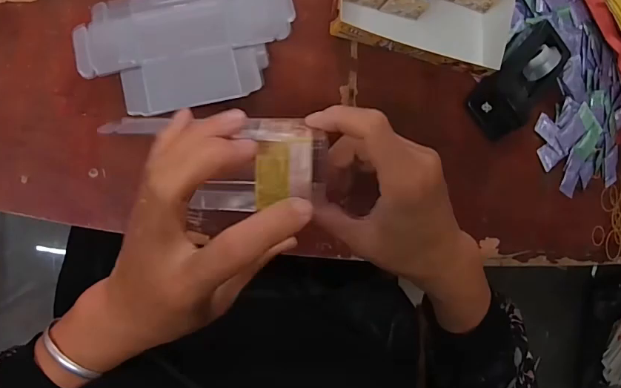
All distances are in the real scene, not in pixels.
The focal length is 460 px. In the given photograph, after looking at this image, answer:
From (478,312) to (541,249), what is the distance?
0.272 meters

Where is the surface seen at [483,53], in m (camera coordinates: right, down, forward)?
(0.223, -0.164, 0.521)

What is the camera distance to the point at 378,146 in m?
0.268

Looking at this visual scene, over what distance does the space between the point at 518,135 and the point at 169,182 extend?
0.465 meters

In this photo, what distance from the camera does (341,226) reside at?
298mm

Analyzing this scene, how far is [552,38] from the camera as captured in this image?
47.0 centimetres

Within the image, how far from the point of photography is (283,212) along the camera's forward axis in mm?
220

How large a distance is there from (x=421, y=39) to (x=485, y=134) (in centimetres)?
13.5

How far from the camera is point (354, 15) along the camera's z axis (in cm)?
46.8

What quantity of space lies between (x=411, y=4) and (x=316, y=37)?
115 millimetres

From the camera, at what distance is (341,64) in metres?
0.469

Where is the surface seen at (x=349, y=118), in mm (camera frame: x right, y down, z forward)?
(24, -45, 272)

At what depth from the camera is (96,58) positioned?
36.4 cm

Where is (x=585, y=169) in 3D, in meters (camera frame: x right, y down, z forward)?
(0.390, -0.020, 0.552)

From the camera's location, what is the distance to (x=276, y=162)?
270 millimetres

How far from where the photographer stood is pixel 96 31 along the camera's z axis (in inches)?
14.25
